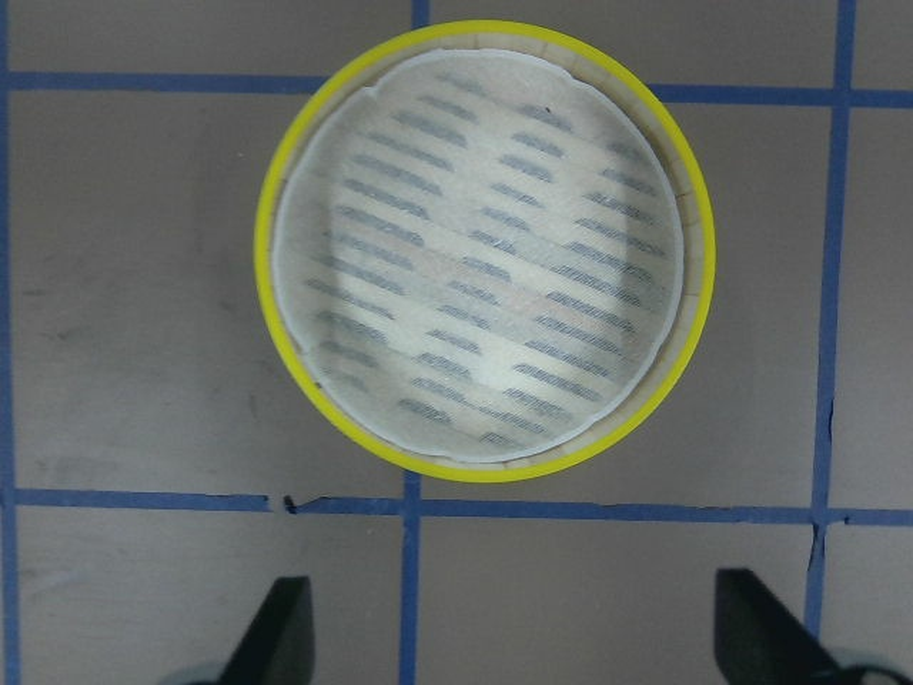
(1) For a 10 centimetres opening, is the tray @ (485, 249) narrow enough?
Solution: No.
